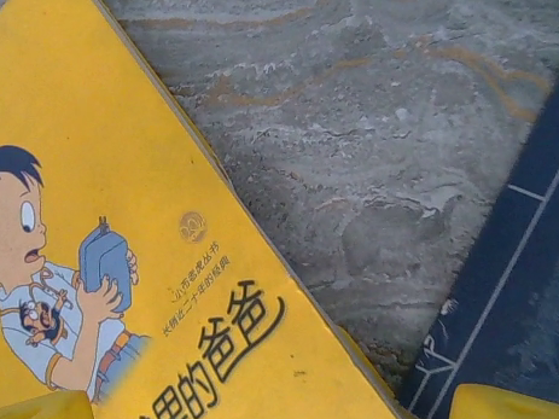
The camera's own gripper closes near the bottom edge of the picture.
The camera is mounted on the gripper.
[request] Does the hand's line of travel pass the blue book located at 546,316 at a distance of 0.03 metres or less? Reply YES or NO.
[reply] NO
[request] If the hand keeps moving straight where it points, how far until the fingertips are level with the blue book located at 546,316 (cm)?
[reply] 2.9
